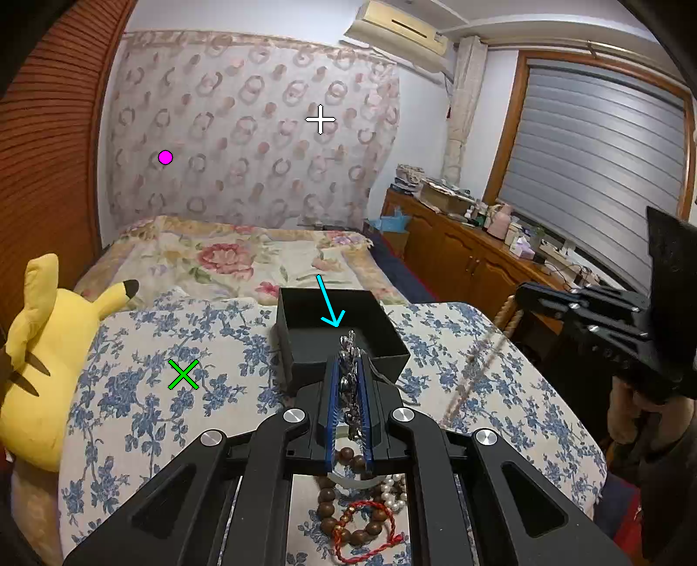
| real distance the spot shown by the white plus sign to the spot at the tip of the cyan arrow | 194.2 centimetres |
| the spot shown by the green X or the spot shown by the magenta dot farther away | the spot shown by the magenta dot |
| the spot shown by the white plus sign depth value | 171.7 centimetres |
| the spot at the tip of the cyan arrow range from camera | 38.0 centimetres |
